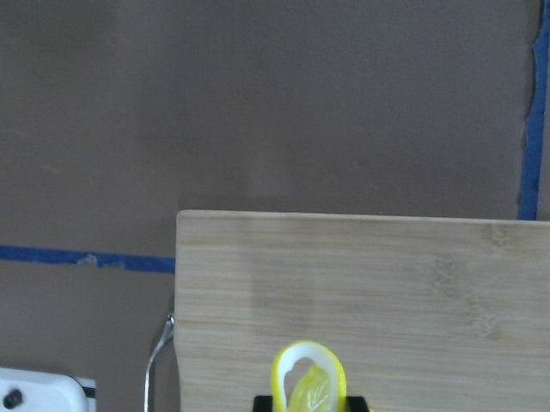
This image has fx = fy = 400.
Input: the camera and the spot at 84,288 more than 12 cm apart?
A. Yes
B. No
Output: A
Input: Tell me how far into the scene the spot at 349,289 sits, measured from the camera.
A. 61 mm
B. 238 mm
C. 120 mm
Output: B
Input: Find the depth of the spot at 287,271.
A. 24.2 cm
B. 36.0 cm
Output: A
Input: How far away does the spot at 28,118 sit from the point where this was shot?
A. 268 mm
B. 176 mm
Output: A
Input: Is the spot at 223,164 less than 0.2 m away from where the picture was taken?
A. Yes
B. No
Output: B
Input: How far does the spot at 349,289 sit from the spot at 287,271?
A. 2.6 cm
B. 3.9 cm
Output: B
